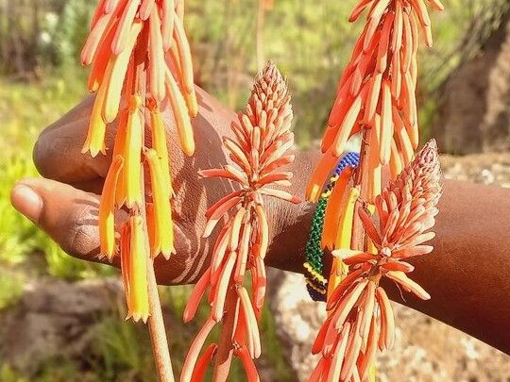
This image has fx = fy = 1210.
Find the depth of the plant stem at [161, 337]. Report lengths in cm.
Answer: approximately 38.6cm
Compute the depth of the flower stalk at [241, 250] in camera coordinates. Report lengths in cm.
Answer: approximately 38.6cm
In this picture, how far from the camera is the beaded bracelet, in cm?
Answer: approximately 53.2cm
